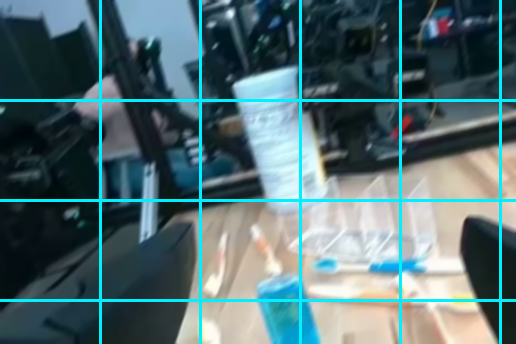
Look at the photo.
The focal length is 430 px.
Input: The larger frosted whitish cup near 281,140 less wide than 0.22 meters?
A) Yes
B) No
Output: A
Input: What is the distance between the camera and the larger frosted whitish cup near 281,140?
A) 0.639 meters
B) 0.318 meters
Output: A
